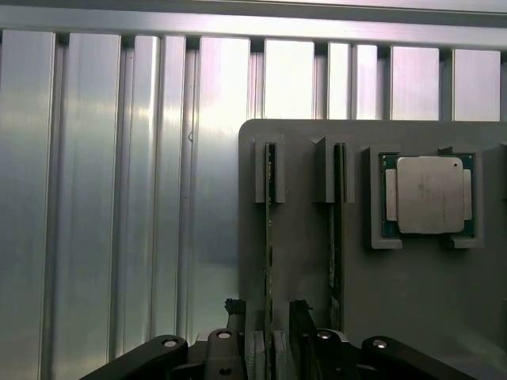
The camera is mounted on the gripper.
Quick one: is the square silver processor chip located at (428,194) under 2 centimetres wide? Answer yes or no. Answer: No.
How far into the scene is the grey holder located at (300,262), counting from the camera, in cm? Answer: The grey holder located at (300,262) sits about 18.1 centimetres away.
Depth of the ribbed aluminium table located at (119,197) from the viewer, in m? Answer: The depth is 0.188 metres.
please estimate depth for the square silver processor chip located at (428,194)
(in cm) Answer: It's about 17.1 centimetres away.
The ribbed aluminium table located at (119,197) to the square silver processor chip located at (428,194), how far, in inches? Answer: Estimated: 7.0 inches.
